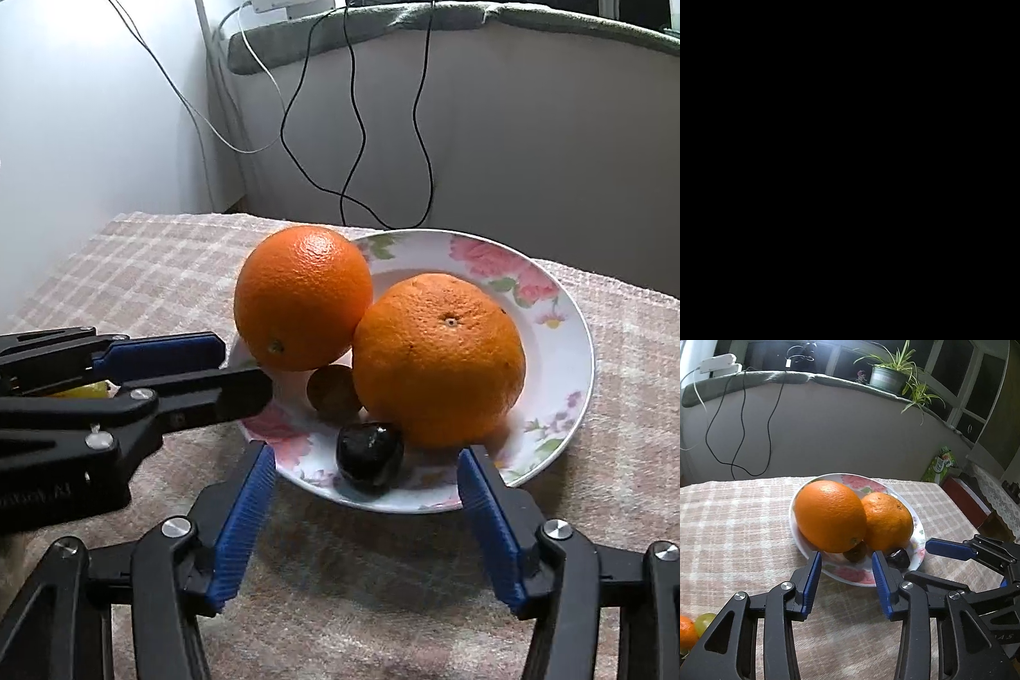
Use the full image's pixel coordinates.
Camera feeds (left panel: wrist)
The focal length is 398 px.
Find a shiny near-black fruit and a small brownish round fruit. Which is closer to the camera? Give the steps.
Shiny near-black fruit: at (370, 457), depth ≈ 13.5 cm
Small brownish round fruit: at (332, 389), depth ≈ 17.9 cm
Depths: 13.5 < 17.9
Answer: shiny near-black fruit
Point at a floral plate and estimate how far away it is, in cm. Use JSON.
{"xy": [565, 356], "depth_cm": 17.1}
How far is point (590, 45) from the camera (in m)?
0.304
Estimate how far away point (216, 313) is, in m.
0.273
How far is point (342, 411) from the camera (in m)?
0.180
